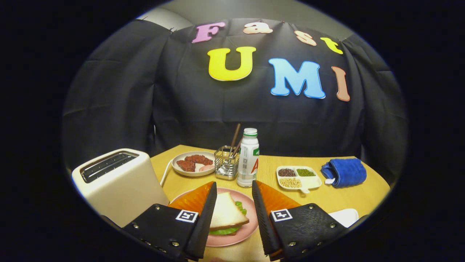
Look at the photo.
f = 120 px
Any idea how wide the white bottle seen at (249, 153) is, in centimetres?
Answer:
about 5.2 cm
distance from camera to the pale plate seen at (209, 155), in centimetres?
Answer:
about 55.6 cm
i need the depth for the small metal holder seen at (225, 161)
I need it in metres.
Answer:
about 0.391 m
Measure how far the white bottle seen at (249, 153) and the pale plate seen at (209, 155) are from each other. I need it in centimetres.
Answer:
about 29.6 cm
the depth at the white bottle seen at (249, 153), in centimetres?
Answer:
about 31.7 cm
